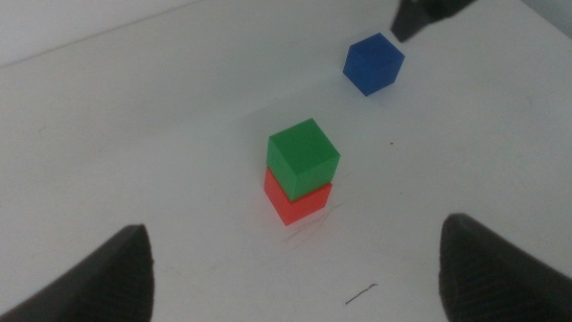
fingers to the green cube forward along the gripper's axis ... 30.2 centimeters
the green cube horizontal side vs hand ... right
